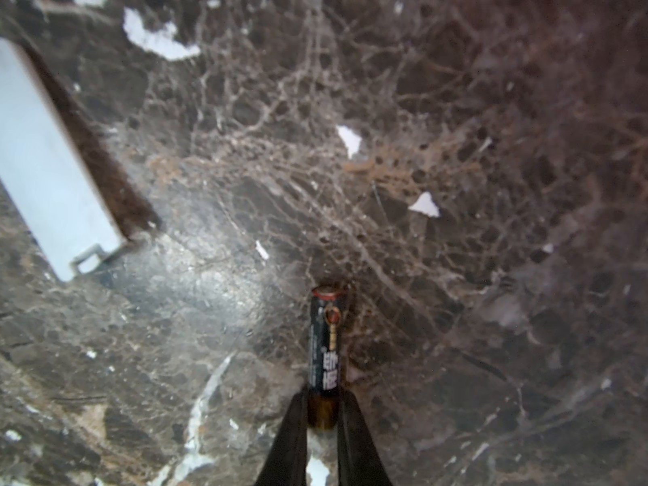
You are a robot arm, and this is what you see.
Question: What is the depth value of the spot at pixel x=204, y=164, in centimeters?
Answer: ~8.1 centimeters.

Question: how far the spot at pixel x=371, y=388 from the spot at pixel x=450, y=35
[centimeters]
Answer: ~10.1 centimeters.

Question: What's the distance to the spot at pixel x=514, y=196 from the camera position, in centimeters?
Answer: ~7.9 centimeters.

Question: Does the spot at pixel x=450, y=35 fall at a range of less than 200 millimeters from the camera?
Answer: Yes.

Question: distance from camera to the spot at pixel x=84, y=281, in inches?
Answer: ~3.5 inches.

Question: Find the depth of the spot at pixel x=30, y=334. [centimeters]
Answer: ~9.4 centimeters.

